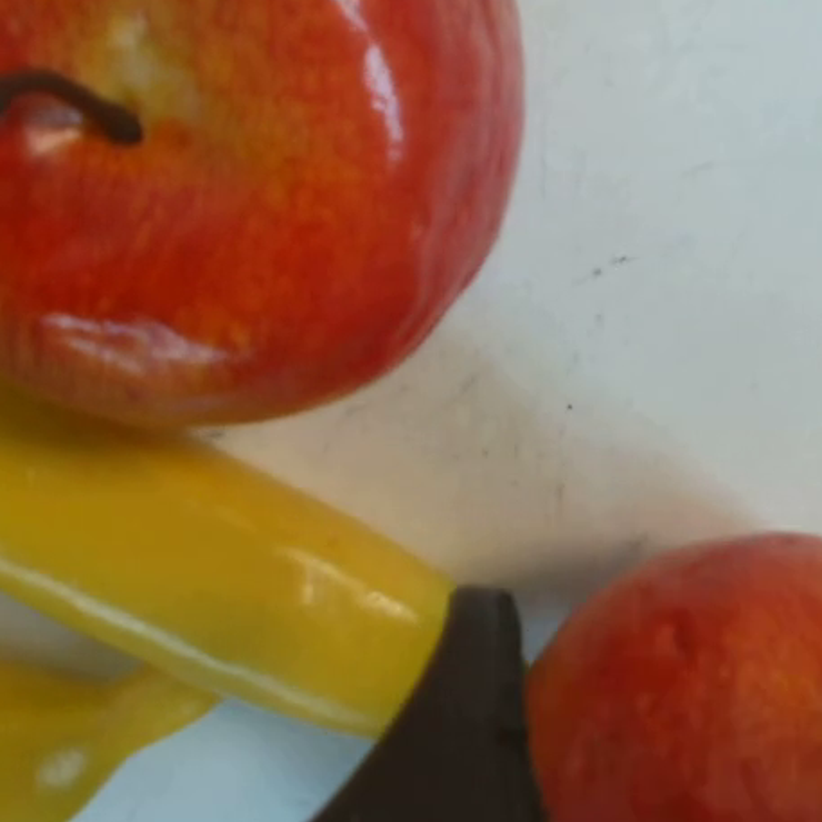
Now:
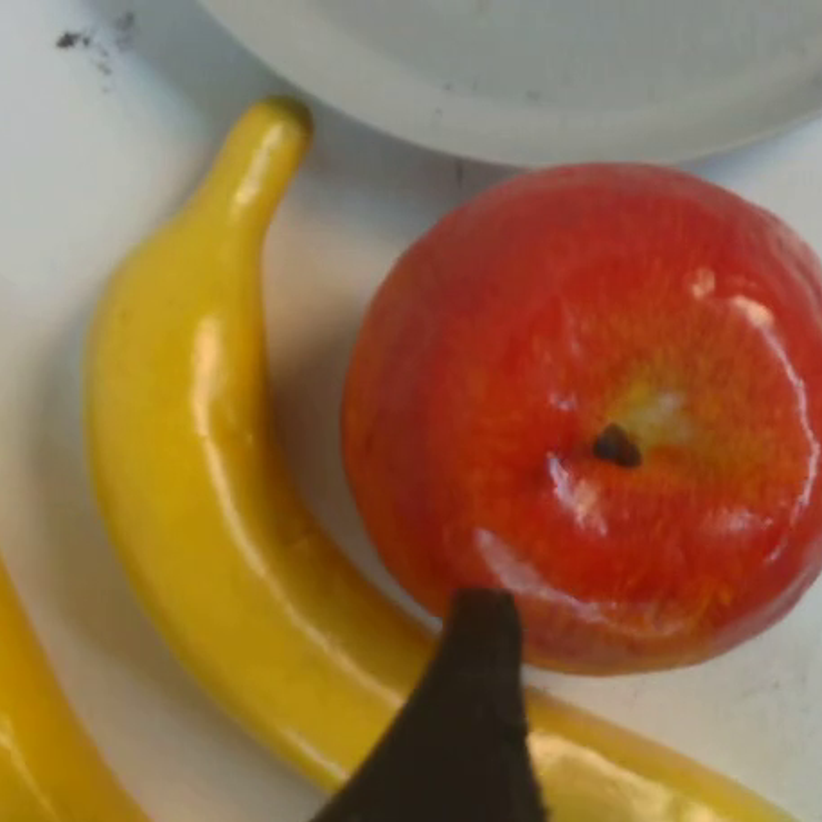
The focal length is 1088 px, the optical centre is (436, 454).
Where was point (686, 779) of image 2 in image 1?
[321, 552]
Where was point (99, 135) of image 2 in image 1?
out of view
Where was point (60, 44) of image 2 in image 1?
out of view
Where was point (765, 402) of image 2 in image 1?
[293, 60]
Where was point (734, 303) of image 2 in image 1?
out of view
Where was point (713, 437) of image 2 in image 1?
[223, 109]
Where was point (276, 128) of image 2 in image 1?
out of view
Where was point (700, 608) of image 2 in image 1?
[207, 345]
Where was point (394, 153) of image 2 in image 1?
out of view
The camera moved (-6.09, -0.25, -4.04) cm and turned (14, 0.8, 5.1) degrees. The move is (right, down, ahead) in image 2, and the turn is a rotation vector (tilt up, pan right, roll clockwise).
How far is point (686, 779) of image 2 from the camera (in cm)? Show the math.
Same point in image 1: (321, 552)
Lens distortion: small
With the camera's turn undone = (321, 552) rotated by (-14, -0.8, -5.1) degrees = (321, 843)
Parallax in x = 321 − 686 = -365 px
Pixels from centre = 321 − 436 = -115 px
Depth = (focal length × move right − pixels from centre × move ahead) ÷ parallax = (1088 × (-6.09) − (-115) × (-4.04)) ÷ (-365) = (-6625.92 − 464.6) ÷ (-365) = -7090.52 ÷ (-365) = 19.4 cm
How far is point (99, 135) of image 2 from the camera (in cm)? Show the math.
Same point in image 1: out of view, so can't triangulate
Depth by eye ≈ 21.5 cm
